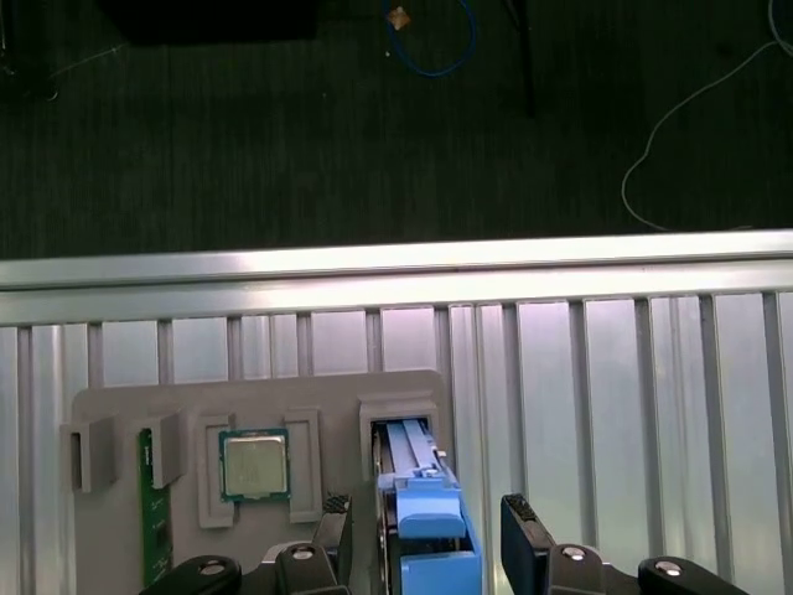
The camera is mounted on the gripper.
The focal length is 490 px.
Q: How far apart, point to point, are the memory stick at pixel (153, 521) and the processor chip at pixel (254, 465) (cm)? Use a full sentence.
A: Measured in 3D, the distance from the memory stick to the processor chip is 5.7 centimeters.
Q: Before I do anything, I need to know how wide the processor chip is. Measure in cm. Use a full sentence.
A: Width-wise, the processor chip comes in at 3.5 centimeters.
